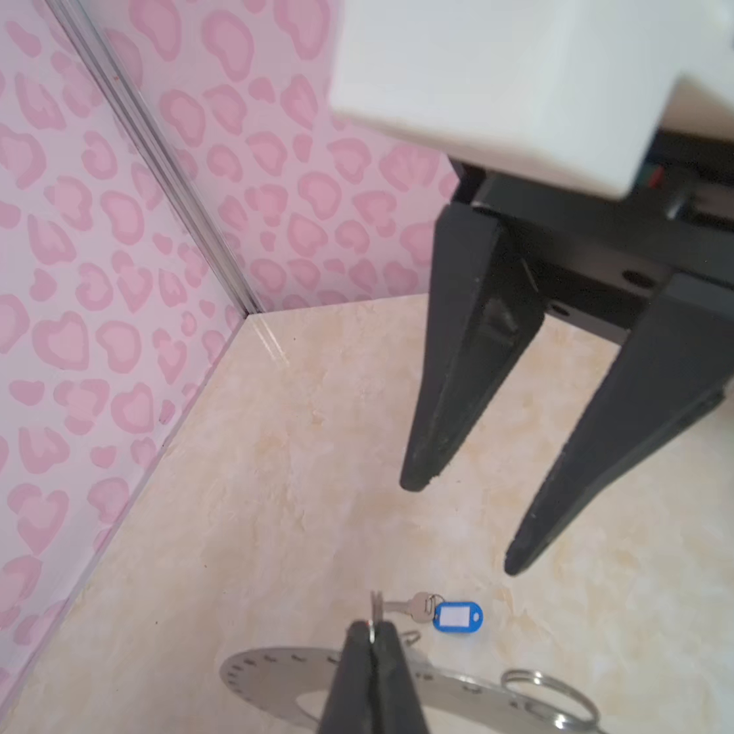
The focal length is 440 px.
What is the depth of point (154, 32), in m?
0.589
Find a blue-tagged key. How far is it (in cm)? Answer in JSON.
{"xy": [458, 617], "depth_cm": 37.1}
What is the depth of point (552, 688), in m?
0.326
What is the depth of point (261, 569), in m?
0.477
